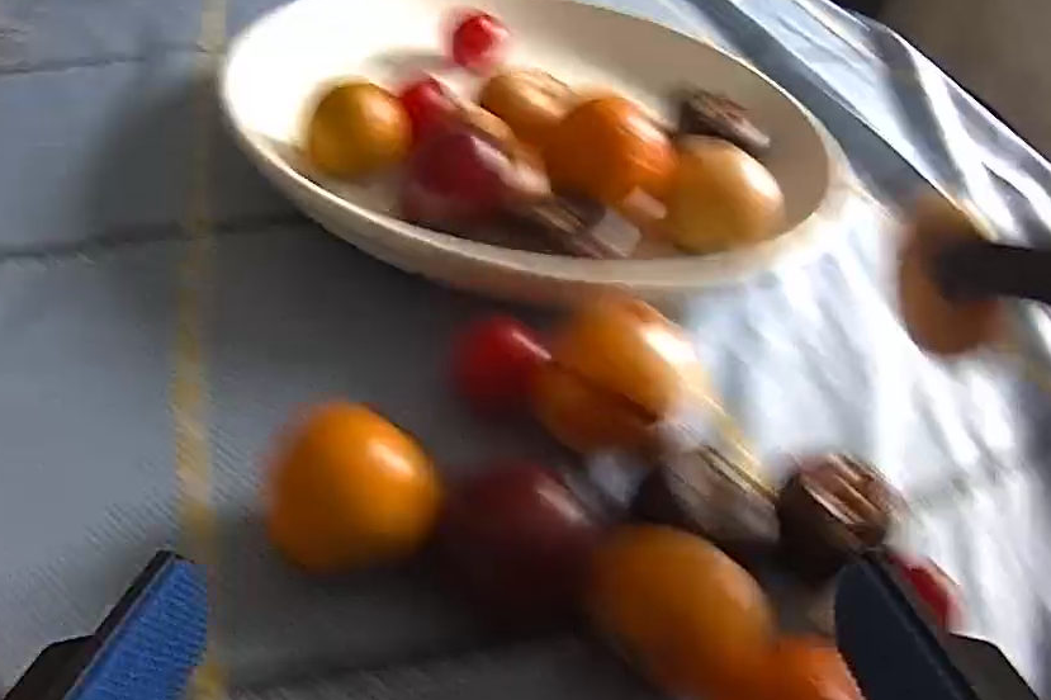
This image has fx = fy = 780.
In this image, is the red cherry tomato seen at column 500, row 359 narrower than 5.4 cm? Yes.
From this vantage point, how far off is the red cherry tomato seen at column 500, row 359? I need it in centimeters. 21.0 cm.
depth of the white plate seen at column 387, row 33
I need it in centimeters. 36.1 cm.
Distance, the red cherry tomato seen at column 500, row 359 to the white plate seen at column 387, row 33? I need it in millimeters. 227 mm.
